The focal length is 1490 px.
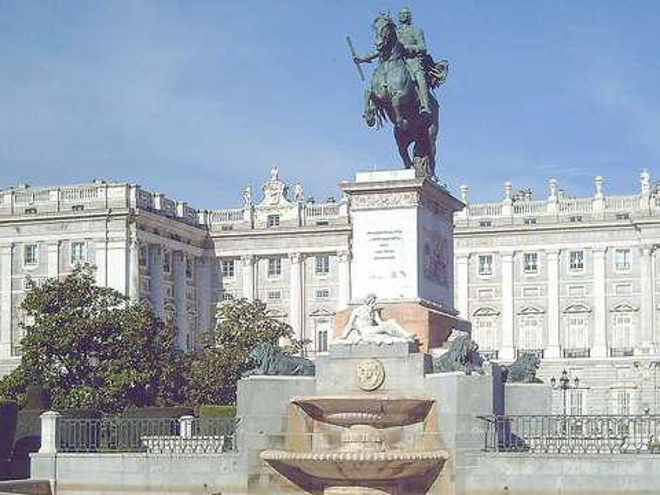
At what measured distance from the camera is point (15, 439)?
1697 inches

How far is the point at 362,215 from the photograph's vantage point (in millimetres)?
25728

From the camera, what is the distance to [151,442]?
27.1 metres

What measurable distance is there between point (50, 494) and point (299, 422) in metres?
4.97

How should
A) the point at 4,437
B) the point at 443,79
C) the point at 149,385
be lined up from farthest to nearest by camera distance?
the point at 149,385 > the point at 4,437 > the point at 443,79

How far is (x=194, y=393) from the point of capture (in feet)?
200

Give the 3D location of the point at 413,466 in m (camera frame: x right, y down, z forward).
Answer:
(1.31, 3.46, 23.56)

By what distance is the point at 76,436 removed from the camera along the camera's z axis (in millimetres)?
28218

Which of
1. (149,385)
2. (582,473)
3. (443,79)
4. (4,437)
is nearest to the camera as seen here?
(582,473)

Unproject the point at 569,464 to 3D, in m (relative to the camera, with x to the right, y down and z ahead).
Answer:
(3.72, 3.36, 23.09)

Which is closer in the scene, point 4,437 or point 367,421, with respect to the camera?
point 367,421

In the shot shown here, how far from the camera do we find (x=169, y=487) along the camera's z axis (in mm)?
25492

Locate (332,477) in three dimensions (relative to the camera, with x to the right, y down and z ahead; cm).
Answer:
(3, 371, 2410)

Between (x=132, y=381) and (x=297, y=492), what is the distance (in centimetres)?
3206

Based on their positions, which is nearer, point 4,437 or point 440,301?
point 440,301

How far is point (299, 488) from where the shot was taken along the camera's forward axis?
81.0ft

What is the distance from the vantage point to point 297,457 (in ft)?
78.5

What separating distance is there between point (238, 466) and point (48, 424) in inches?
176

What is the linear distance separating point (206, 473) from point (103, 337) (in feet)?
108

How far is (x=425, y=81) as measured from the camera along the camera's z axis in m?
26.7

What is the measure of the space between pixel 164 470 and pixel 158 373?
32816 millimetres

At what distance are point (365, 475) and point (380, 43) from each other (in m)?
7.74

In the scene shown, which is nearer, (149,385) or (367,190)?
(367,190)
